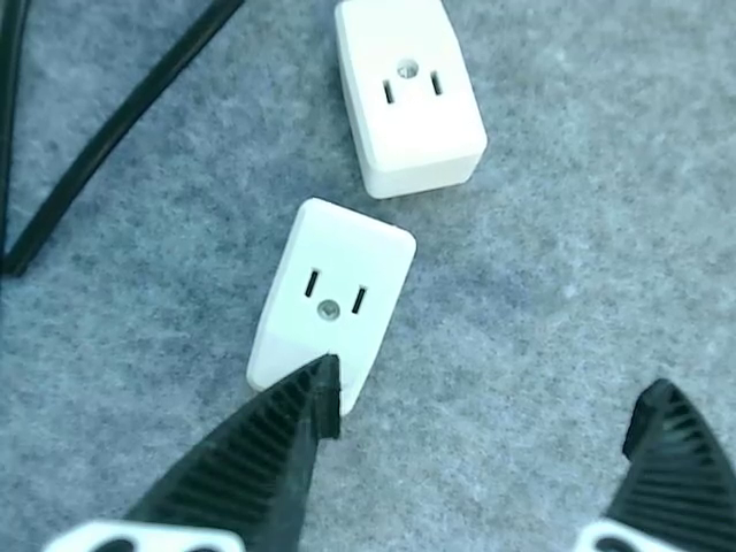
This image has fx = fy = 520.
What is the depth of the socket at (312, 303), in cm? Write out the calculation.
Actual span ≈ 3.1 cm
Edges: (271, 288), (385, 329)
Span in pixels = √((385 − 271)² + (329 − 288)²) = 121 px
Distance from the camera = focal length × actual span / span in pixels = 520 × 3.1 / 121 = 13.3 cm
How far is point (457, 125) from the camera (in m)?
0.133
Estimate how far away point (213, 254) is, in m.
0.149
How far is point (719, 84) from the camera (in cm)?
16.8
